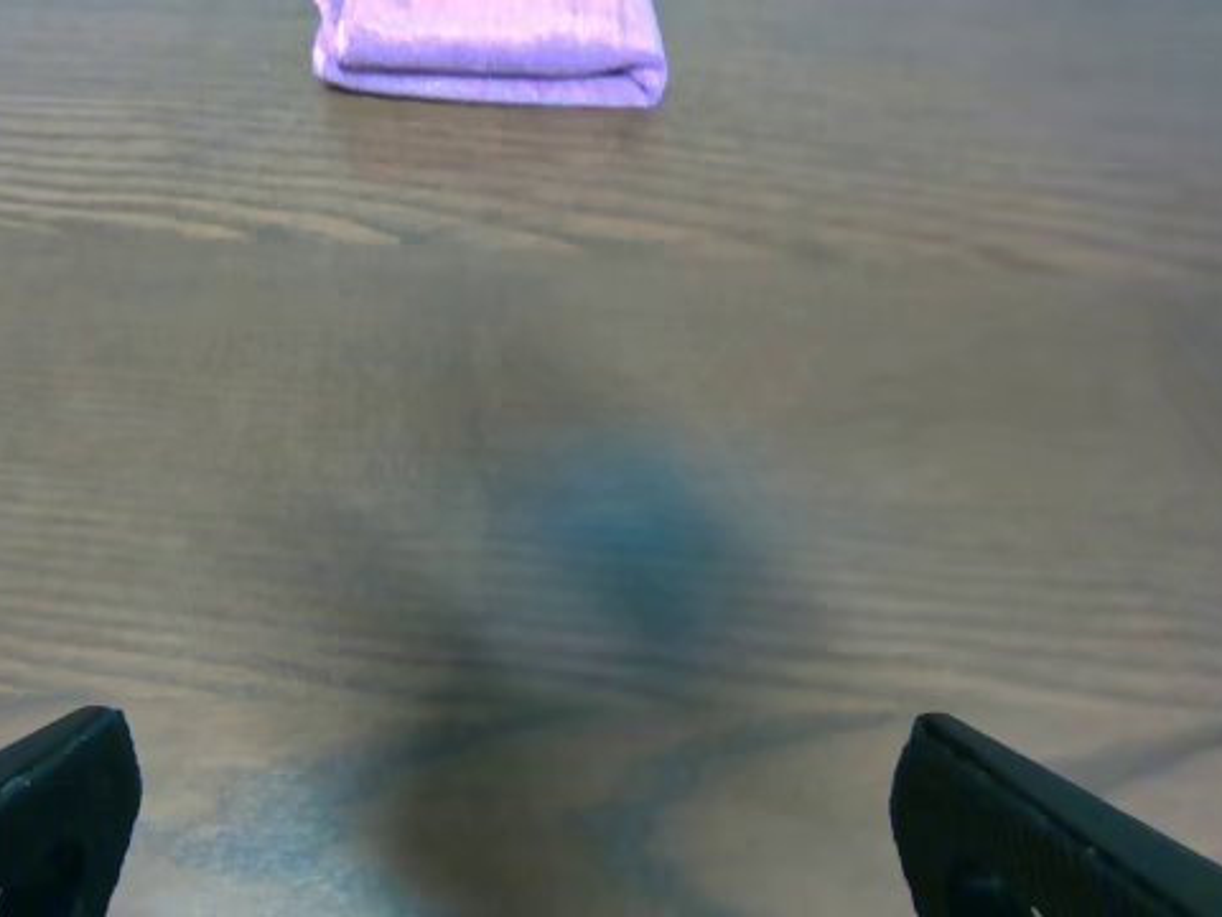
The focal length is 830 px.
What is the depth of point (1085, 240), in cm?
34.9
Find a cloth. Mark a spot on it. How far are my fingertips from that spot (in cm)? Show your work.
Where the fingertips would meet: pixel (499, 753), depth ≈ 9.5 cm
Cloth: pixel (505, 52), depth ≈ 35.1 cm
Forward = object depth - fingertip depth = 35.1 - 9.5 = 25.6 cm
Right of the fingertips ≈ 0.0 cm
Down from the fingertips ≈ -20.8 cm
Distance = √(forward² + right² + down²) = √(25.6² + 0.0² + (-20.8)²) = 33.0 cm
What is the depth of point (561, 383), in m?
0.30
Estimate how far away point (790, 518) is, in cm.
28.1
